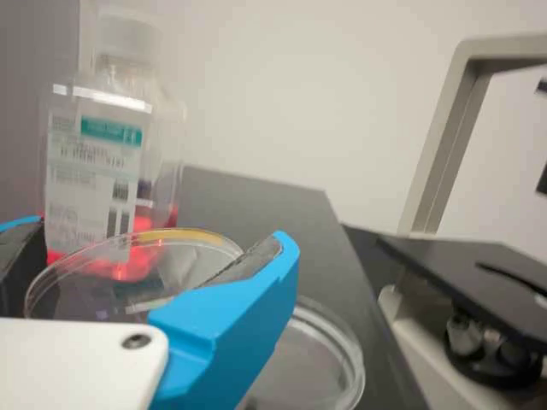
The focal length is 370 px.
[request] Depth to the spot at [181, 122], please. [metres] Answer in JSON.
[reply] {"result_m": 0.265}
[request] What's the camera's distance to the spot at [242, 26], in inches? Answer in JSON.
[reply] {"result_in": 37.4}
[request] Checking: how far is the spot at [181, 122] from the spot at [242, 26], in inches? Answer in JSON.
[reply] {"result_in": 31.1}
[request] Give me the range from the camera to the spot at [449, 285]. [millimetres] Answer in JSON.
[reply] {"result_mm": 292}
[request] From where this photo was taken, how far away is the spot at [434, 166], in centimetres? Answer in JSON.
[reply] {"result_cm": 41.4}
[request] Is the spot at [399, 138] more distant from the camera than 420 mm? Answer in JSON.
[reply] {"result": true}
